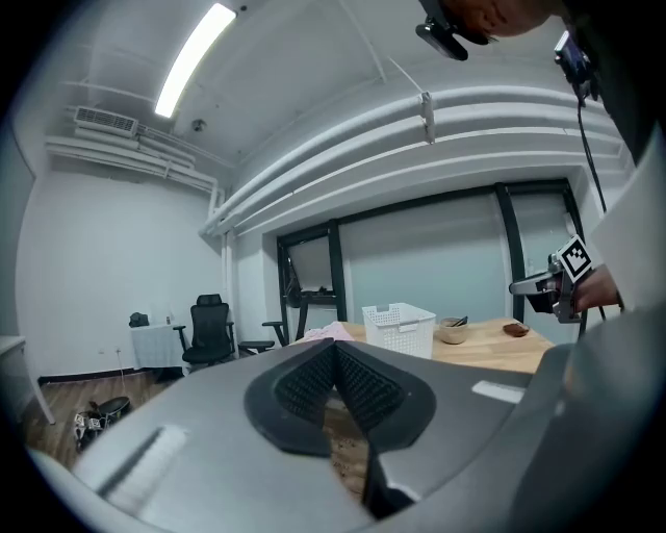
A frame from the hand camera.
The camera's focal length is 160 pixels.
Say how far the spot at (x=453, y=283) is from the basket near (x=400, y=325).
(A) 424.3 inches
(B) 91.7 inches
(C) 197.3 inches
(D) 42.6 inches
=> (D) 42.6 inches
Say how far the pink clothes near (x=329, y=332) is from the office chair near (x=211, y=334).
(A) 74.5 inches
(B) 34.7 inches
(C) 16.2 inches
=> (A) 74.5 inches
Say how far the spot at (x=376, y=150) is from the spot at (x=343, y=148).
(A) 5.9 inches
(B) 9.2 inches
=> (B) 9.2 inches
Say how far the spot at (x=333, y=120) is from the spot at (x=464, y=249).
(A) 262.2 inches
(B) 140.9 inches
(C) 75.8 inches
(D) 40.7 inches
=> (C) 75.8 inches
